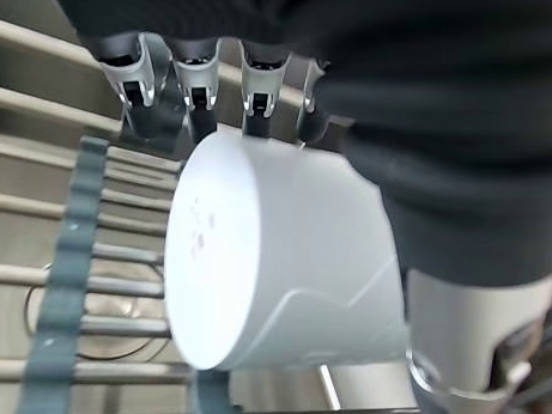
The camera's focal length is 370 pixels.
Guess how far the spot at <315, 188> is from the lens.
The camera is 0.107 m from the spot at <315, 188>.

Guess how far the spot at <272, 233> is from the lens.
The camera is 0.098 m from the spot at <272, 233>.

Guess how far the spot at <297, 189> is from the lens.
The camera is 0.105 m from the spot at <297, 189>.

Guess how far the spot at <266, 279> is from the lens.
The camera is 0.096 m from the spot at <266, 279>.

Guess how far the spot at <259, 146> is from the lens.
The camera is 0.115 m from the spot at <259, 146>.

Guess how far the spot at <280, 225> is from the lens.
The camera is 0.099 m from the spot at <280, 225>.

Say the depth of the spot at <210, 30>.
0.076 m, roughly.

